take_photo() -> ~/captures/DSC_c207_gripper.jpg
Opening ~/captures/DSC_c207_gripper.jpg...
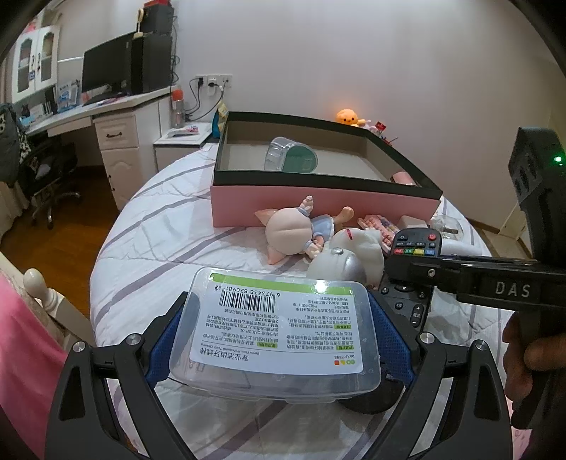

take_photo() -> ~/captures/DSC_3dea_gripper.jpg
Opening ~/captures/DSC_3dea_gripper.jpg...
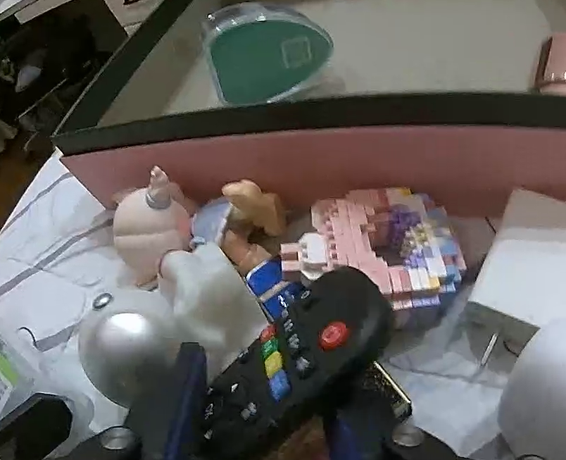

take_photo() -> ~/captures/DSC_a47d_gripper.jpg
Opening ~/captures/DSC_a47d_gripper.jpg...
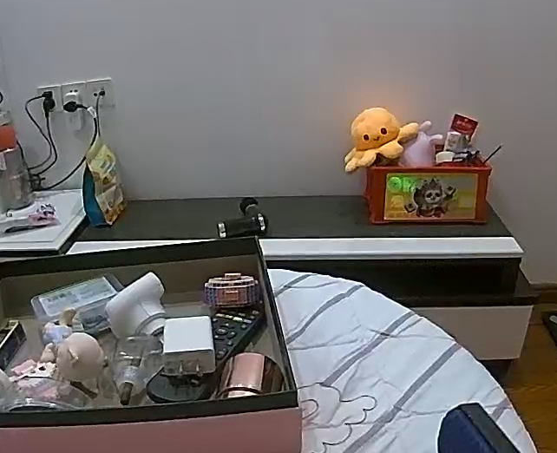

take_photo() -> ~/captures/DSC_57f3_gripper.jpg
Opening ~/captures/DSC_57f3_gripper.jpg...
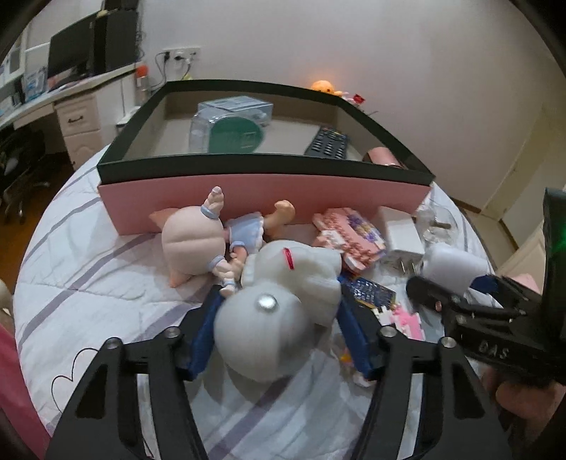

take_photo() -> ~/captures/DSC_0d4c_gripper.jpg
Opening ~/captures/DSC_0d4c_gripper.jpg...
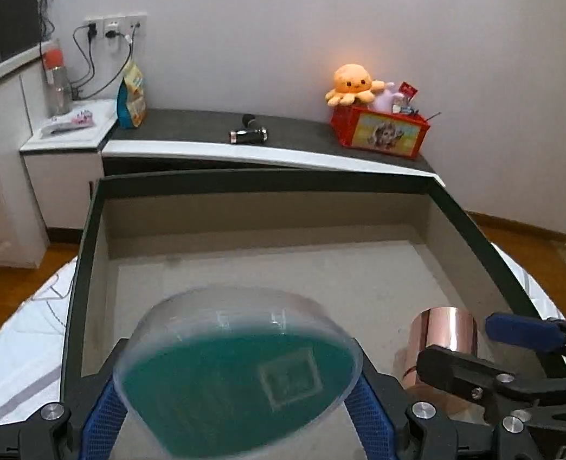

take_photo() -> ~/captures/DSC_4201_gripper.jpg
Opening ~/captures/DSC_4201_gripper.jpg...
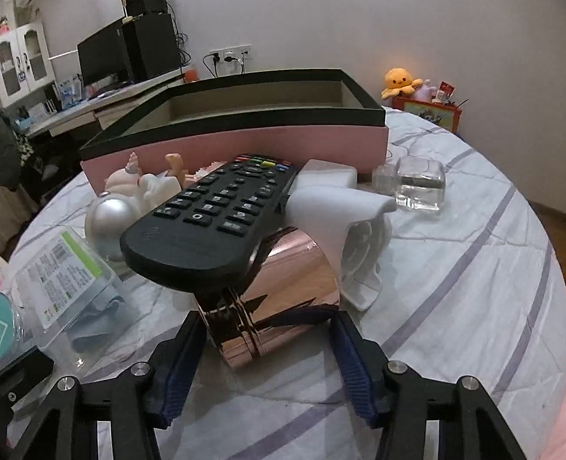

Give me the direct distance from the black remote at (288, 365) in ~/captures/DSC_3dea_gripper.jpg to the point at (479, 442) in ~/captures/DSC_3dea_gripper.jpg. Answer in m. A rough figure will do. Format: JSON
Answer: {"result_m": 0.07}
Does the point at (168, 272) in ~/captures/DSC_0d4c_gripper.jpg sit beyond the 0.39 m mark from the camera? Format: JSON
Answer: {"result": false}
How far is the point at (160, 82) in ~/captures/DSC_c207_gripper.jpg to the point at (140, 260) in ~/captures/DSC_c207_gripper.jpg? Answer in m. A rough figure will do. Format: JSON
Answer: {"result_m": 1.34}
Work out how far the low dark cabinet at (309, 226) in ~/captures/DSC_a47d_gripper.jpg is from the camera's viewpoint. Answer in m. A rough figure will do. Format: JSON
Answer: {"result_m": 1.40}
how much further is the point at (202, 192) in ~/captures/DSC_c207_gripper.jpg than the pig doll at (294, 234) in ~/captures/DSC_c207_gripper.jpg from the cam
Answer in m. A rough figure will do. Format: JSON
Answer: {"result_m": 0.07}
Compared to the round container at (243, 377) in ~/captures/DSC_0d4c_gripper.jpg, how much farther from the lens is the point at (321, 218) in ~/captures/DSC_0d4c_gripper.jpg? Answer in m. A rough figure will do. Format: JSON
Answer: {"result_m": 0.19}
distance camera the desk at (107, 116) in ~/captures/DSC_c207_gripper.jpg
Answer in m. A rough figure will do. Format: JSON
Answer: {"result_m": 0.73}
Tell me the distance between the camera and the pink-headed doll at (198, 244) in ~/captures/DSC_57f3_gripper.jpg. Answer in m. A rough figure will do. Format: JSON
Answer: {"result_m": 0.11}
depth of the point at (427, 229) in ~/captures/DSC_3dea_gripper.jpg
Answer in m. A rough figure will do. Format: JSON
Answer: {"result_m": 0.14}
